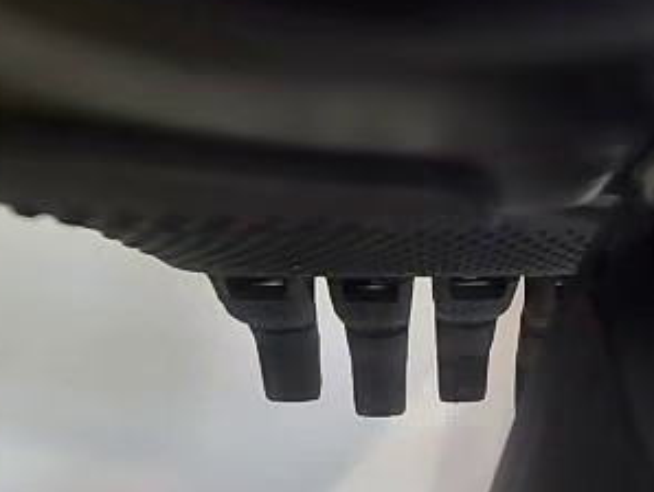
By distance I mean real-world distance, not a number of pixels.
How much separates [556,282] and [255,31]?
0.061 m

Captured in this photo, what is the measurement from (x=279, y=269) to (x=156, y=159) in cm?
3.5

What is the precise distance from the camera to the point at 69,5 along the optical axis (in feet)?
0.178

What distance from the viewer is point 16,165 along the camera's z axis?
0.065 metres

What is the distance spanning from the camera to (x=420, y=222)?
2.80 inches

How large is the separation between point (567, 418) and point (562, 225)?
0.072ft

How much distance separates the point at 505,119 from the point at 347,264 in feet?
0.134

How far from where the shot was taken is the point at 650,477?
58 mm

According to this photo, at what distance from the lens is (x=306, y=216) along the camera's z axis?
0.070 meters

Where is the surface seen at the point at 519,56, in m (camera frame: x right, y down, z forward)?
(0.015, -0.014, 0.051)

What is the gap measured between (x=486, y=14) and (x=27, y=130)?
0.038 m

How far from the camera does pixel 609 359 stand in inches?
2.39

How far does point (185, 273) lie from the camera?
0.277m

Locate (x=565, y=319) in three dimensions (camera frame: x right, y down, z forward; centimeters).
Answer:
(2.5, 0.7, 6.6)

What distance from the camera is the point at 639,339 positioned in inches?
2.31

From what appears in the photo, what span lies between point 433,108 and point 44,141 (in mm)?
32

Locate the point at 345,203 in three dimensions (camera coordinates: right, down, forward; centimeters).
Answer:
(0.2, -0.4, 6.6)

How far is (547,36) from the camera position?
50 millimetres
